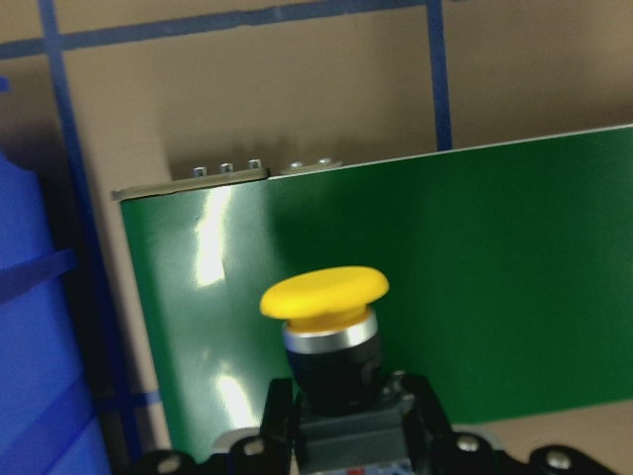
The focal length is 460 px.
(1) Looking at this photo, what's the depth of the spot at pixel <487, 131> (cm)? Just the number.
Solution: 30.1
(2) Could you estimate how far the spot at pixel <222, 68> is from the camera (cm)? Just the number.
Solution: 29.1
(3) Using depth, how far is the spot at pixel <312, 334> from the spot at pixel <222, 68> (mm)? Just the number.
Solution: 209
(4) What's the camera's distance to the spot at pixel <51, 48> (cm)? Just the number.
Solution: 28.6
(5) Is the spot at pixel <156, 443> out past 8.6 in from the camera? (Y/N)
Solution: Y.
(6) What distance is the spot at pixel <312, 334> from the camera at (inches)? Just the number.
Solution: 5.7
